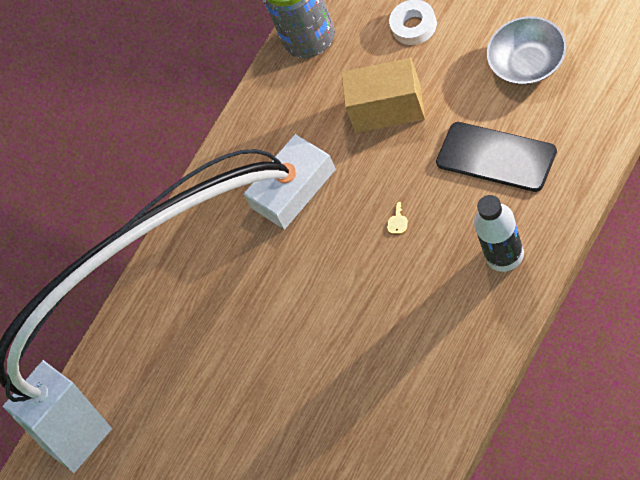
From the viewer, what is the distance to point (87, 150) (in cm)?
387.0

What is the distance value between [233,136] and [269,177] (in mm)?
166

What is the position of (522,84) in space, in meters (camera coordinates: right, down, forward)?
(0.276, -0.212, 2.574)

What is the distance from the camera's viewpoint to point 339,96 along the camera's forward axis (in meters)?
2.66

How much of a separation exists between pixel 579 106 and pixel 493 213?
0.28 metres

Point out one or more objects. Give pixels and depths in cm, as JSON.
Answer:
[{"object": "phone", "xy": [496, 156], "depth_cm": 254.8}, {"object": "bowl", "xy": [526, 50], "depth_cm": 262.1}]

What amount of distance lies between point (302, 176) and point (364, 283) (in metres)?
0.17

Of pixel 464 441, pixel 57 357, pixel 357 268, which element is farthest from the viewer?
pixel 57 357

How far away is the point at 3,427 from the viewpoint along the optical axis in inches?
142.15

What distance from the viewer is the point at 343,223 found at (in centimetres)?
256.3

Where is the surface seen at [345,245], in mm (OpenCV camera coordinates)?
(34, 7, 2547)

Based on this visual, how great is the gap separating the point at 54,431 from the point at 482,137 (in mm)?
699

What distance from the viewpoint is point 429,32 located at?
266.5 cm

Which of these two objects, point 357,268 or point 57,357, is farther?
point 57,357

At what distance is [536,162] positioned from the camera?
2.53 meters

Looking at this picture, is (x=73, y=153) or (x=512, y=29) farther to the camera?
(x=73, y=153)

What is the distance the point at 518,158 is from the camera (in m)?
2.54

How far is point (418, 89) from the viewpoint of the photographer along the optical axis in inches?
102.29
